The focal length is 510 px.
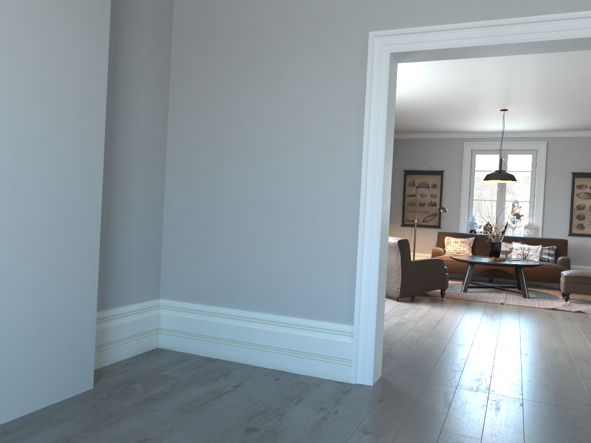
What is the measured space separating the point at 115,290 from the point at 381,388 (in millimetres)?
1837

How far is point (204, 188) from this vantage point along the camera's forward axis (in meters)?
3.70

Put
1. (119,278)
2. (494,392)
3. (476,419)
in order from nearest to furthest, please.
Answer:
(476,419)
(494,392)
(119,278)

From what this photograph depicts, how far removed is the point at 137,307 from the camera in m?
3.60

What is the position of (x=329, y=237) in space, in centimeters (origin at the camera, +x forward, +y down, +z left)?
(332, 13, -22)

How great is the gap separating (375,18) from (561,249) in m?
6.98

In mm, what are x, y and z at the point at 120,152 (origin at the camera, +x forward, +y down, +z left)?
(3392, -435, 1161)

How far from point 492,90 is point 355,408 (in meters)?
5.12

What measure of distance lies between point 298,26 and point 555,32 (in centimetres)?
156

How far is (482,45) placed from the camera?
2944 mm

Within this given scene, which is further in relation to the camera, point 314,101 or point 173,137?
point 173,137

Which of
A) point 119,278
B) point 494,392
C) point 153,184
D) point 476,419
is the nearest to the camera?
point 476,419

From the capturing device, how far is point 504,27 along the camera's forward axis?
2.89m

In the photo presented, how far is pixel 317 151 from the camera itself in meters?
3.36

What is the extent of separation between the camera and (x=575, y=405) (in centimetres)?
301

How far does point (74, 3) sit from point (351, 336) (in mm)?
2457

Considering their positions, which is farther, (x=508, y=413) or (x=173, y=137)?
(x=173, y=137)

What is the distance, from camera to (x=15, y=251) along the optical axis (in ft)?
7.89

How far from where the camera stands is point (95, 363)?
127 inches

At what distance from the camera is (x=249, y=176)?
11.7ft

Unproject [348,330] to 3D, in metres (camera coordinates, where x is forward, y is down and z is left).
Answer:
(3.24, 0.71, -0.34)

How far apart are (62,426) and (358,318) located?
1.72 m
